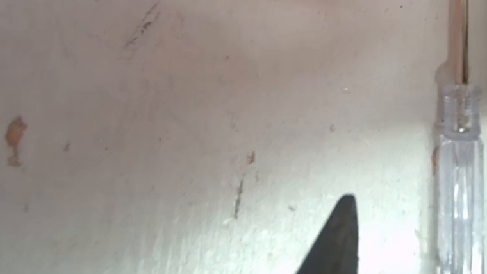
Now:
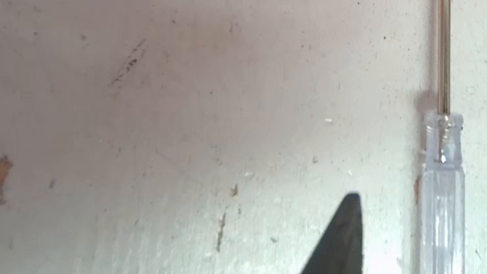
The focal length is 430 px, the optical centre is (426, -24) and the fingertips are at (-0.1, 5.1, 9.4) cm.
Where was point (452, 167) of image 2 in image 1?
[471, 138]
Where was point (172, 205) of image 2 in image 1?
[189, 170]
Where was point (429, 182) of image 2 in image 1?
[448, 153]
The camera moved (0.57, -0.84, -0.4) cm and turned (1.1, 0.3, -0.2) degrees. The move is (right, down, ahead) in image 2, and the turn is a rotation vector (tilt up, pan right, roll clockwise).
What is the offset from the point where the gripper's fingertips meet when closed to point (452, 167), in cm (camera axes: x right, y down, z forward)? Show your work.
In image 1: (471, 138)
Lens distortion: small
Corrected for the turn = (471, 138) rotated by (-1.1, -0.3, 0.2) degrees = (468, 148)
Parallax in y = 148 − 167 = -19 px
Pixels from centre = 148 − (-24) = 172 px
Depth = (focal length × move down − pixels from centre × move ahead) ÷ parallax = (430 × (-0.84) − 172 × (-0.4)) ÷ (-19) = (-361.2 − (-68.8)) ÷ (-19) = -292.4 ÷ (-19) = 15.4 cm
Right of the camera ≈ 0.9 cm
Down from the camera ≈ 6.4 cm
From the fingertips = (right, down, depth) − fingertips = (0.9, 6.4, 15.4) − (-0.1, 5.1, 9.4) = (1.0, 1.3, 6.0) cm
Between the fingers? no
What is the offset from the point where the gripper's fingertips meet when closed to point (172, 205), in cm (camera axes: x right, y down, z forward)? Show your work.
In image 1: (189, 170)
Lens distortion: small, but non-square pixels can throw off triangulation
Depth by eye ≈ 12.7 cm
Right of the camera ≈ -7.5 cm
Down from the camera ≈ 6.3 cm
From the fingertips = (right, down, depth) − fingertips = (-7.5, 6.3, 12.7) − (-0.1, 5.1, 9.4) = (-7.4, 1.2, 3.3) cm
Between the fingers? no
